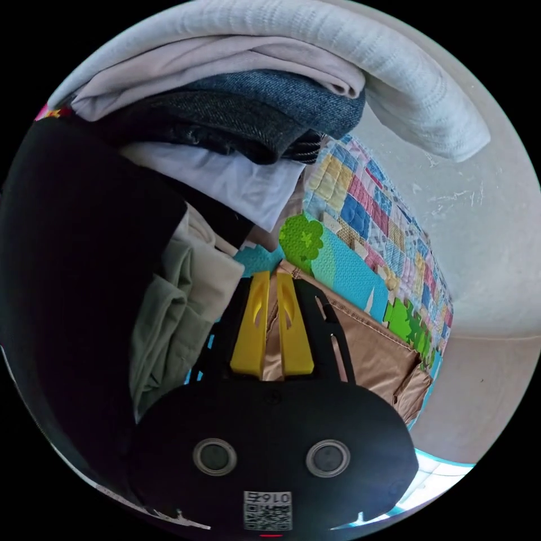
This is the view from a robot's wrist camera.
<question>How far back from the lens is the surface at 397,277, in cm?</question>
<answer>Depth: 37.1 cm.</answer>
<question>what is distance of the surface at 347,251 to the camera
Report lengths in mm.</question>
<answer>Somewhere near 304 mm.</answer>
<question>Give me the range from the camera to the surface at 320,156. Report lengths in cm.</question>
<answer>Depth: 33.1 cm.</answer>
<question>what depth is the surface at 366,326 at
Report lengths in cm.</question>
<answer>Roughly 30.0 cm.</answer>
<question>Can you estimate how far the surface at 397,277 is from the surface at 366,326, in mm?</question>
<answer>roughly 196 mm</answer>
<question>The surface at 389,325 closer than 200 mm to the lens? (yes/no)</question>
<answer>no</answer>
